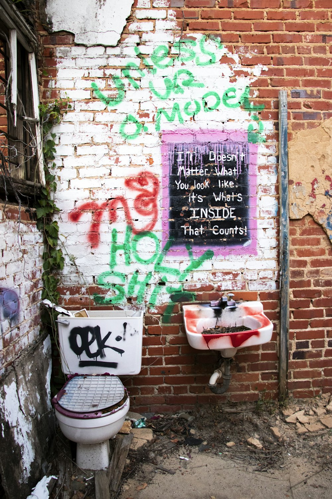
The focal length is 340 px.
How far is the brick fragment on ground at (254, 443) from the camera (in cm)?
237.5
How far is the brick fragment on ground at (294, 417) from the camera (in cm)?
258.6
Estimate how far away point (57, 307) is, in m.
2.451
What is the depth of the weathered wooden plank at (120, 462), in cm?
216.4
